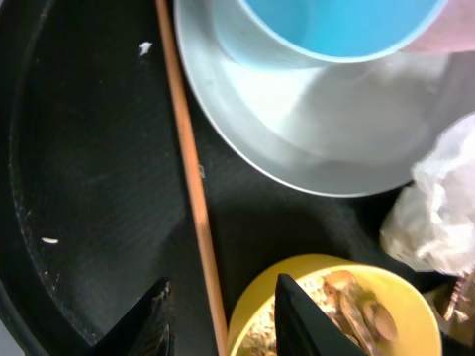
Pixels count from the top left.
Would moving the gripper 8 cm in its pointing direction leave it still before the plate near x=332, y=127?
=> yes
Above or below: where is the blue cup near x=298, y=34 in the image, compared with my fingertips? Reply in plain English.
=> The blue cup near x=298, y=34 appears above the fingertips in the image.
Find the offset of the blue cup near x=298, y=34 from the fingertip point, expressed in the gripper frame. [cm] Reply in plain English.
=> 4.0 cm to the right, 6.6 cm up and 12.3 cm forward from the fingertips.
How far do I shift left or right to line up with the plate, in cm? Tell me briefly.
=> Probably 6.4 cm to the right.
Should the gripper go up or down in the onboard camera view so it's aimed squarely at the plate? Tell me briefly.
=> Nudge it up.
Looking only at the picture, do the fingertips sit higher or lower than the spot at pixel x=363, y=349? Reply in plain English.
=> The fingertips are higher in the picture.
